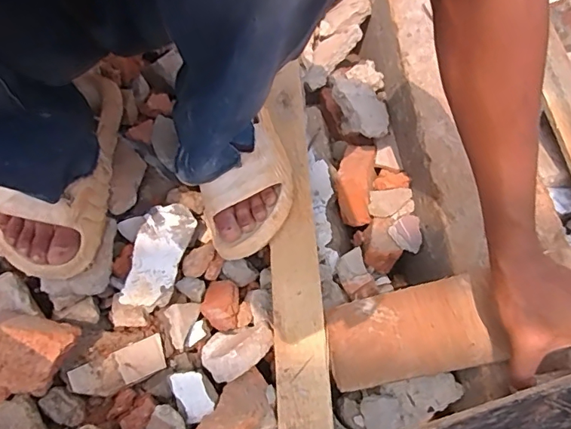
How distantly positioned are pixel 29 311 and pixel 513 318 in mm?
494

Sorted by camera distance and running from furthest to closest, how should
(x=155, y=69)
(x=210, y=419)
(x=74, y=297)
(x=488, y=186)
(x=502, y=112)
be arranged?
(x=155, y=69), (x=74, y=297), (x=210, y=419), (x=488, y=186), (x=502, y=112)

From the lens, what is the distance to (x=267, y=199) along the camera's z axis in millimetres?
560

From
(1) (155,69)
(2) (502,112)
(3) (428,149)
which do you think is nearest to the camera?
(2) (502,112)

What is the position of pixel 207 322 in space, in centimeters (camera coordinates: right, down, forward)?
(-9.7, 13.4, 57.8)

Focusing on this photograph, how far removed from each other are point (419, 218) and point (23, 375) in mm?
495

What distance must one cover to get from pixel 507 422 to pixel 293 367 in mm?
216

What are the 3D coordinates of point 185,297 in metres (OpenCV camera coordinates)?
(-0.126, 0.104, 0.581)

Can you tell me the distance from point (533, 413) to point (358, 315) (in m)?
0.217

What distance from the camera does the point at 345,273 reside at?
23.90 inches

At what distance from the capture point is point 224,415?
48.0cm

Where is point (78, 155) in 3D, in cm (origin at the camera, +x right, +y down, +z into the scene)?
(-23.0, -6.6, 51.3)

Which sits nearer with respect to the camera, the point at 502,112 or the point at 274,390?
the point at 502,112

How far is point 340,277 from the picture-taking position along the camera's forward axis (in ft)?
2.011

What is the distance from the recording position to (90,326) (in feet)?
1.761

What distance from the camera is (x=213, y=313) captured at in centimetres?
56.6

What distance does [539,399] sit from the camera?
354 millimetres

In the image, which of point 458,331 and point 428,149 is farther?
point 428,149

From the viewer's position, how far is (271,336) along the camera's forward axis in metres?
0.519

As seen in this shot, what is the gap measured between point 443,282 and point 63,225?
427 mm

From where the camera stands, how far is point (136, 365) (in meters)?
0.535

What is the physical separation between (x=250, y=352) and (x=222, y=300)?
0.085m

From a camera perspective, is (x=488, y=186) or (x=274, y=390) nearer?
(x=488, y=186)
